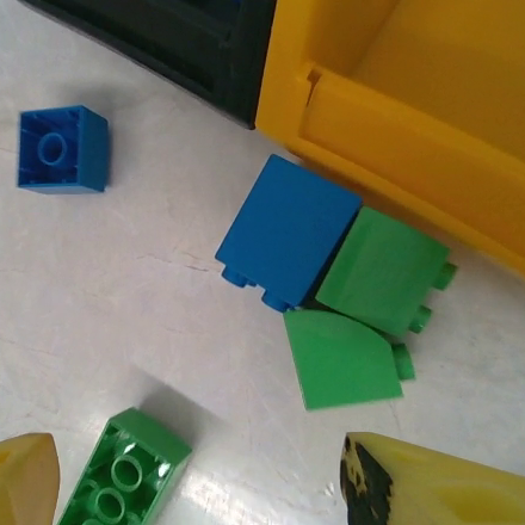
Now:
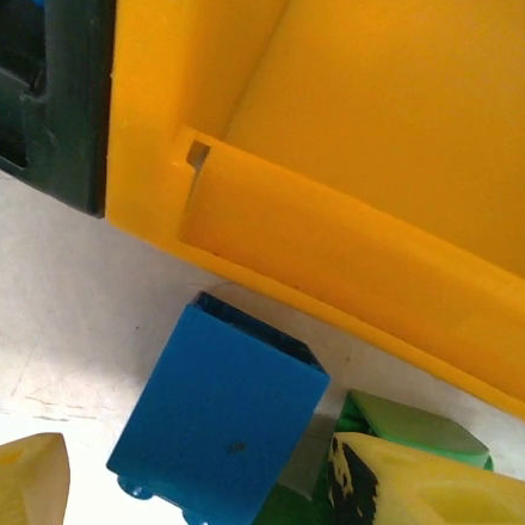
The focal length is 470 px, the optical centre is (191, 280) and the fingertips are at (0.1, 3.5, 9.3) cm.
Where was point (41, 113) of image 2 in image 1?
[228, 55]
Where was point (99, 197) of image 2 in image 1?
[253, 111]
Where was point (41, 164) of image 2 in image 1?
[221, 89]
